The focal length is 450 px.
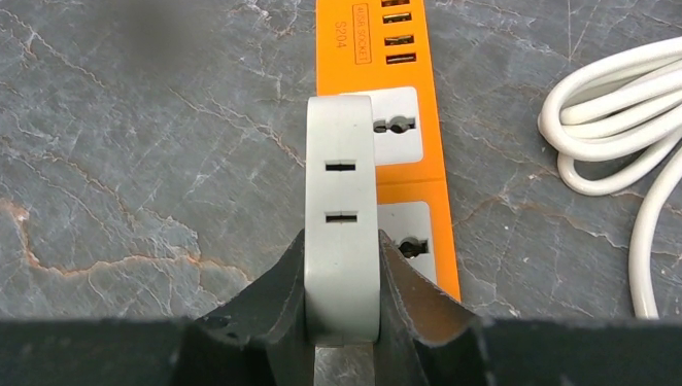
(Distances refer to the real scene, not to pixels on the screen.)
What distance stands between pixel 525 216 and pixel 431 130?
0.057 meters

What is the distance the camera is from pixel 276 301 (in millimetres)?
88

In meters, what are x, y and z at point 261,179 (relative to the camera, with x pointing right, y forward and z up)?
(-0.037, 0.209, 0.006)

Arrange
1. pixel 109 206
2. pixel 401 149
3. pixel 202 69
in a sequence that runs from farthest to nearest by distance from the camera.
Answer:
pixel 202 69
pixel 109 206
pixel 401 149

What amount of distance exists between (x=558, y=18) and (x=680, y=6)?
2.24 inches

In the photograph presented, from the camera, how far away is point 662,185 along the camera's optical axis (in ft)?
0.561

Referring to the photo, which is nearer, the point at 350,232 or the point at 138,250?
the point at 350,232

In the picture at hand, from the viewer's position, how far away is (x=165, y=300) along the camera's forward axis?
0.640 ft

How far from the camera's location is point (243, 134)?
22.0 cm

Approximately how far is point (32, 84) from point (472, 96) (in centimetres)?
24.2

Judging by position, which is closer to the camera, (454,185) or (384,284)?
(384,284)

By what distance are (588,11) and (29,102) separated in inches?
11.85

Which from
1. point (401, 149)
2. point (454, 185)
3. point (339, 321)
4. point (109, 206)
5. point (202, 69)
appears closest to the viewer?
point (339, 321)

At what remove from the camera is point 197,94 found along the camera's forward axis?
23.3cm

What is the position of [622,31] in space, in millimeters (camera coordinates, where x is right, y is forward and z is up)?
(137, 210, 78)

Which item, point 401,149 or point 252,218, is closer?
point 401,149

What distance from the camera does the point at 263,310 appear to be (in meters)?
0.083

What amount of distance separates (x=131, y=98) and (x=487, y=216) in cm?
19.2

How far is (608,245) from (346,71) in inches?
5.04

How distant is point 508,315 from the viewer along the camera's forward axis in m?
0.172

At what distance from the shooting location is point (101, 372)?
3.3 cm

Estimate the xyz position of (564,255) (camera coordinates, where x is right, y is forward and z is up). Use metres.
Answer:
(0.090, 0.177, -0.025)

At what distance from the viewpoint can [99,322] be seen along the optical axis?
0.115ft
